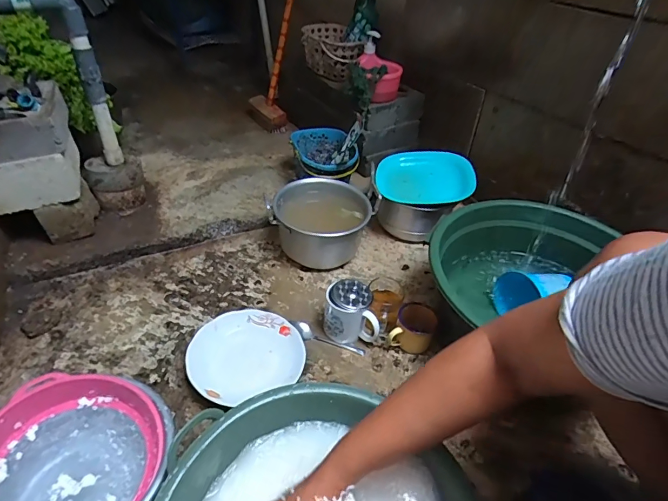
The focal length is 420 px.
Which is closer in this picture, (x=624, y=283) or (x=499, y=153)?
(x=624, y=283)

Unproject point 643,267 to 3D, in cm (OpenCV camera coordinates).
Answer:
(18.6, 1.0, 25.2)

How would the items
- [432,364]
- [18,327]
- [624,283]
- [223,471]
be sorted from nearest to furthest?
[624,283] → [432,364] → [223,471] → [18,327]

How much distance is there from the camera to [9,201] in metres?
0.787

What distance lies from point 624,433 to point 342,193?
2.296 feet

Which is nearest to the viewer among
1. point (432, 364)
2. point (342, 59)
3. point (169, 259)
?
point (432, 364)

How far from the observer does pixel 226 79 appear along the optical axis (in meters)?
1.759

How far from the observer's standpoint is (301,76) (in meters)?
1.335

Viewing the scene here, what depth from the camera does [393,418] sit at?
43.6 centimetres

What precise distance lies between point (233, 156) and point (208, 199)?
243 millimetres

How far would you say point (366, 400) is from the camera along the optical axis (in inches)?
22.35

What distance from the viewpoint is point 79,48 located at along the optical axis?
81.5 centimetres

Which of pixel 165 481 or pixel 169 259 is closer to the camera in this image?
pixel 165 481

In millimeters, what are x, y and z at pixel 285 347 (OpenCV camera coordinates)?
(-87, 174, 751)

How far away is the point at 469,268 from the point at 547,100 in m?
0.392

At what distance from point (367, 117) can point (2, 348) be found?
923 mm

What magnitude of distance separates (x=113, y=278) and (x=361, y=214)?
0.544m

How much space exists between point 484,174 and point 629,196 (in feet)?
1.067

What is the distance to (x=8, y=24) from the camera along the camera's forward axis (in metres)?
0.990

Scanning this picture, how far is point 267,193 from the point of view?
3.724 feet

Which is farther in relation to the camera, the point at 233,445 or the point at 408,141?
the point at 408,141

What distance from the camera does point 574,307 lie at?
1.008 feet

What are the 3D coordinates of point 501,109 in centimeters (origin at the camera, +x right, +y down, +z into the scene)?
(39.2, -32.9, 97.8)
